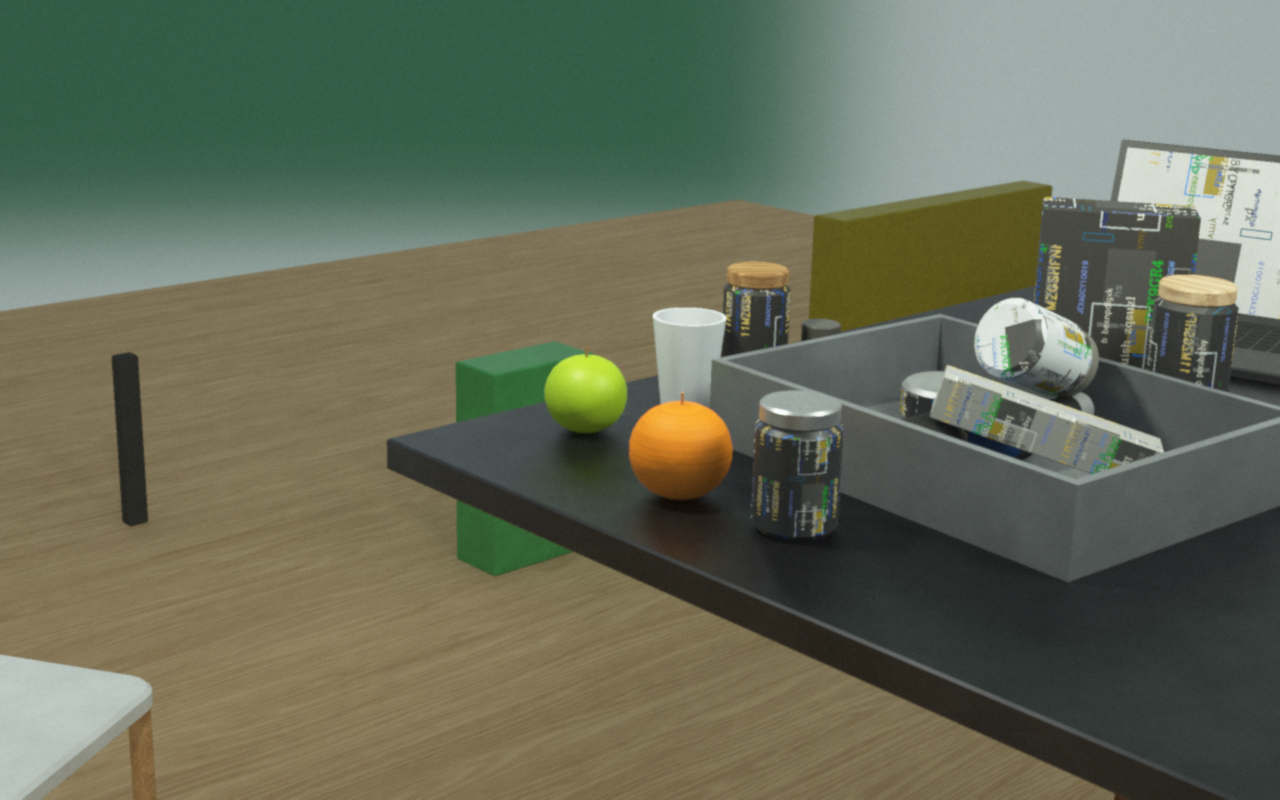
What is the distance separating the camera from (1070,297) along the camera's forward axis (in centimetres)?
164.3

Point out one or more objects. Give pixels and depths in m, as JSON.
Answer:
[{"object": "jar", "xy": [797, 465], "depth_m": 1.305}, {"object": "cup", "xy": [687, 352], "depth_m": 1.597}]

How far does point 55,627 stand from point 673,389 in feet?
7.024

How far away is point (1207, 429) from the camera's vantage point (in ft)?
4.891

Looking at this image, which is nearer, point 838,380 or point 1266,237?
point 838,380

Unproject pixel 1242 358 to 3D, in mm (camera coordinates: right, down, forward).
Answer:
(635, -44, 1829)

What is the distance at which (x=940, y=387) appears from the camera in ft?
4.648

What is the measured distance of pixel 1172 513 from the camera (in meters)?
1.331

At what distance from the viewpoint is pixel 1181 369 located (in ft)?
5.058

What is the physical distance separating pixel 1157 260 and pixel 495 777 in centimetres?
160.9

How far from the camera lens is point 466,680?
10.439 feet

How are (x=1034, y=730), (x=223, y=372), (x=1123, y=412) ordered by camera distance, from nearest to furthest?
(x=1034, y=730), (x=1123, y=412), (x=223, y=372)

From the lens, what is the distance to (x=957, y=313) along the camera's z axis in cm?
203.7

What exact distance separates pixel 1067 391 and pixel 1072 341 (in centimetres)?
5.2

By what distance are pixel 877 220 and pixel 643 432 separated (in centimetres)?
300.5

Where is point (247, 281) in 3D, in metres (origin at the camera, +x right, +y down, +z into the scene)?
(-1.391, -0.420, 6.153)

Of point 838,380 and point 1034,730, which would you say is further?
point 838,380

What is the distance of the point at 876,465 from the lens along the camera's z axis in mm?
1399
